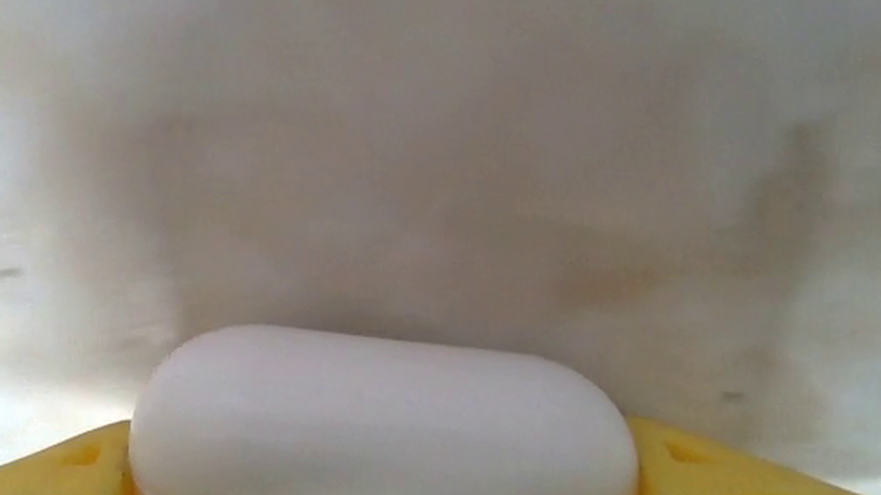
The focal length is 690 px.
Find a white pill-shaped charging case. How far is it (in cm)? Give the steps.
Location: (320, 471)
Endpoints: (132, 468), (636, 468)
Size in pixels = 636 - 132 = 504 px
Real size ≈ 5.5 cm
Distance = focal length * real size / size in pixels = 690 * 5.5 / 504 = 7.5 cm
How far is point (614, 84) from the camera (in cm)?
7.5
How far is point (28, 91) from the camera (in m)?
0.086
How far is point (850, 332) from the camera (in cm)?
8.3
